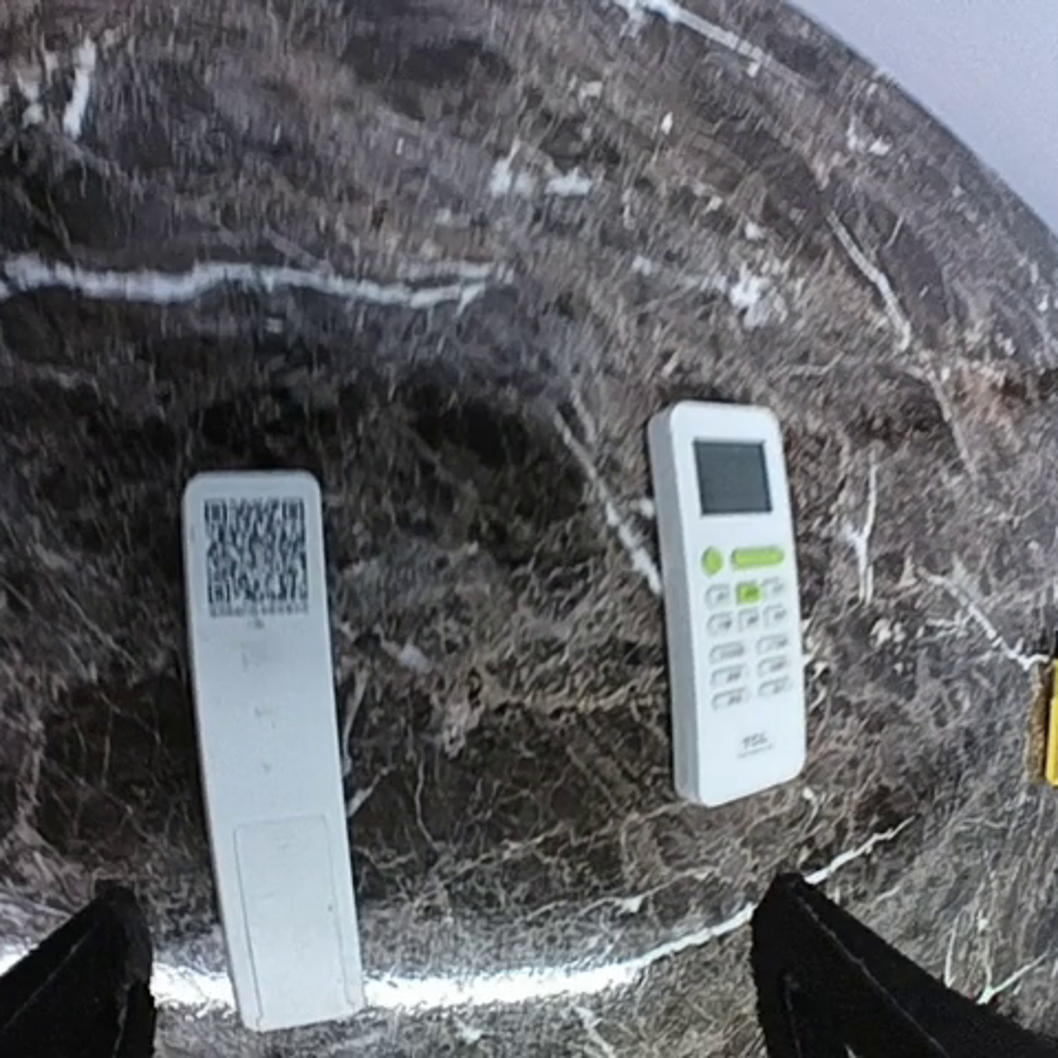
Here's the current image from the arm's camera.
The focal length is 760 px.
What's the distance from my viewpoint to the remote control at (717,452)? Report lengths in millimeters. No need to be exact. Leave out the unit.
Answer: 250
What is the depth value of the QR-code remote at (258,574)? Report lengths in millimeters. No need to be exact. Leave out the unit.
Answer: 183
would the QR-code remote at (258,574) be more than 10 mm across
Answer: Yes
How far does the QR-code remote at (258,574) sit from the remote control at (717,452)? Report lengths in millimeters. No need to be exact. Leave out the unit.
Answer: 160
